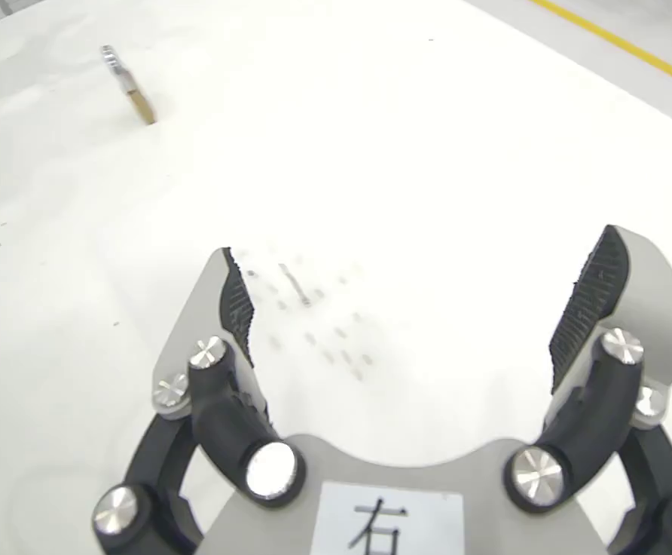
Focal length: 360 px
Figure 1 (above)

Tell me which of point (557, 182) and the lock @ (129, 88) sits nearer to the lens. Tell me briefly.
That's point (557, 182).

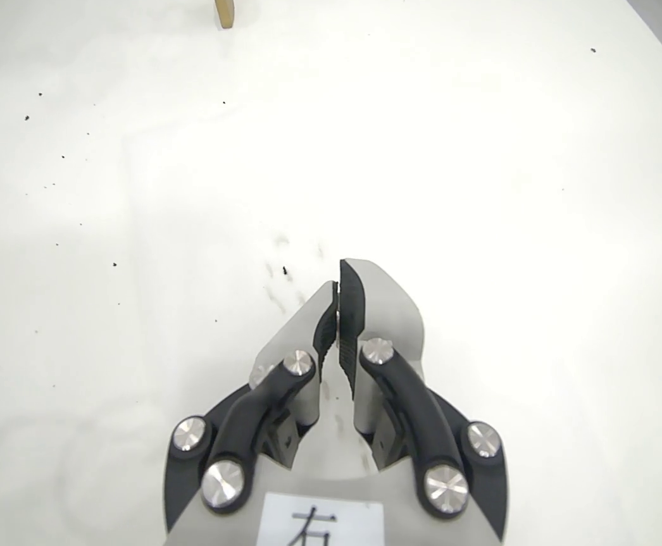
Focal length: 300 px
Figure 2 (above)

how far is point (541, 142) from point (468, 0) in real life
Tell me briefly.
Estimated: 0.14 metres.

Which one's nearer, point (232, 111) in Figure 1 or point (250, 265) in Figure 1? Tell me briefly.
Looks like point (250, 265) in Figure 1.

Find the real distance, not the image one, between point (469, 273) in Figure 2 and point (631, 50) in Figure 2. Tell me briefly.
I get 0.26 metres.

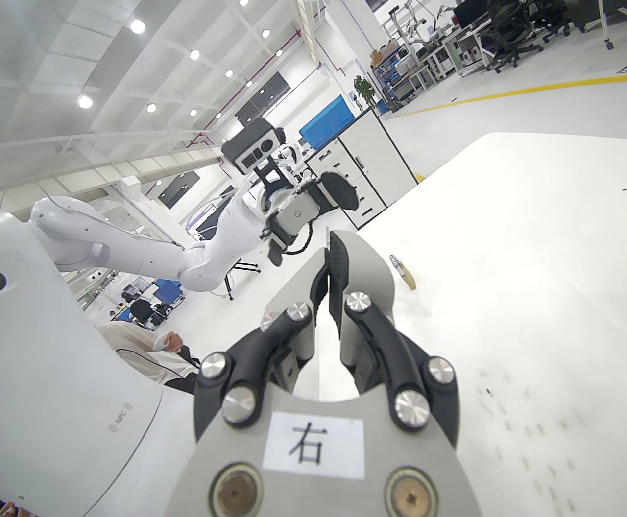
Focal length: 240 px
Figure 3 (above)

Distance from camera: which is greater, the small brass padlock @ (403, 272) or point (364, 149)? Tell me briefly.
Point (364, 149) is farther.

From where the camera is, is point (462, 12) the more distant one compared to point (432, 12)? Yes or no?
No

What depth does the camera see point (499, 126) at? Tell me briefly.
I'd say 2.17 metres.

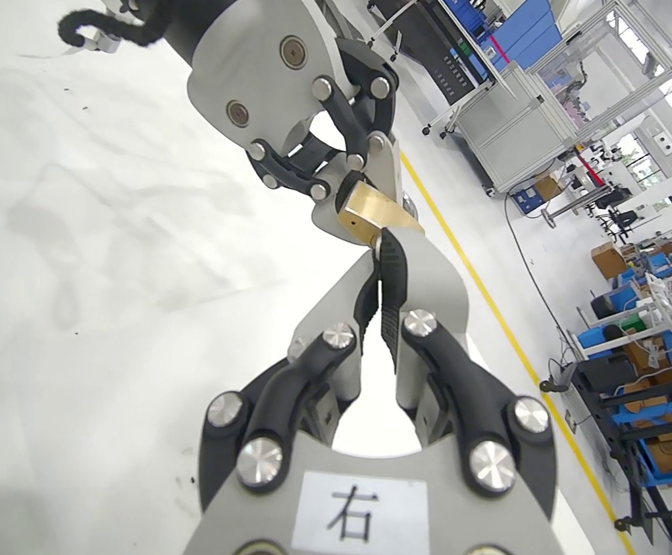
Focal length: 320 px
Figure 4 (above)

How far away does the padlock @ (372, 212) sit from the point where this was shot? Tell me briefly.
The depth is 0.14 metres.

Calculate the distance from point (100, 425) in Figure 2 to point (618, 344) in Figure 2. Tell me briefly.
Looks like 0.27 metres.

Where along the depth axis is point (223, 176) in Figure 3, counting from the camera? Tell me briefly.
Somewhere near 5.80 metres.

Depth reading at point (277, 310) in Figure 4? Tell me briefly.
I'd say 0.30 metres.

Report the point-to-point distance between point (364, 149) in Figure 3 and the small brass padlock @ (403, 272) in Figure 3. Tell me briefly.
2.10 metres

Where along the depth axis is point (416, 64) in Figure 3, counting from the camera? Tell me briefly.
4.88 metres.

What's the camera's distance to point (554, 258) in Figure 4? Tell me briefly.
3.24 metres, roughly.

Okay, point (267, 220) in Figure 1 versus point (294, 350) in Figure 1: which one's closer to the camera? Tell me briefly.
Point (294, 350) in Figure 1 is nearer the lens.

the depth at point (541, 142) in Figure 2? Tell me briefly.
It's about 0.20 metres away.

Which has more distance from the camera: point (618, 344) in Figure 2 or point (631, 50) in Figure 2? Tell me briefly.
Point (631, 50) in Figure 2 is the more distant one.

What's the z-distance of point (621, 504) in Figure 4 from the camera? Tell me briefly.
Estimated at 1.78 metres.

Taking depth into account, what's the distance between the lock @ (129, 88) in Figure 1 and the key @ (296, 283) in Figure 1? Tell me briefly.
It's about 0.24 metres.

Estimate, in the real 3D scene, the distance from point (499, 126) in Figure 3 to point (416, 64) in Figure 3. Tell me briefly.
It's about 3.95 metres.

